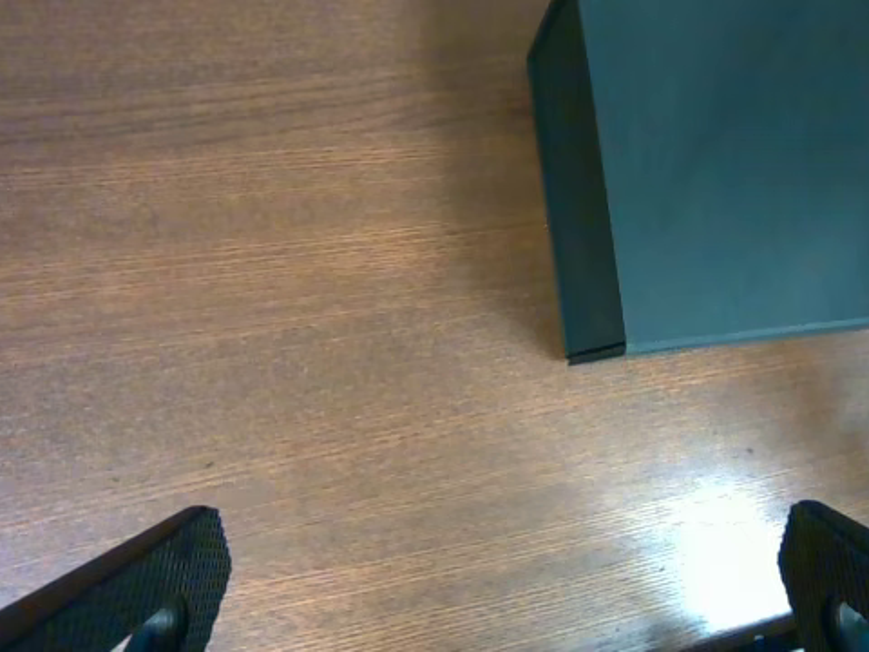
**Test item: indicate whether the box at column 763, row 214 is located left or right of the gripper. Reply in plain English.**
The answer is right.

